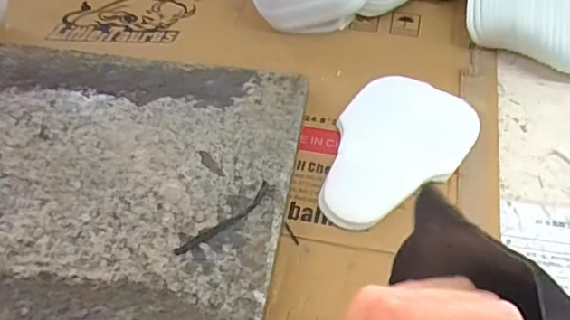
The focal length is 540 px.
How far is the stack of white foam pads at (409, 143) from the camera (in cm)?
47.9
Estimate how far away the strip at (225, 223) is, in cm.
42.7
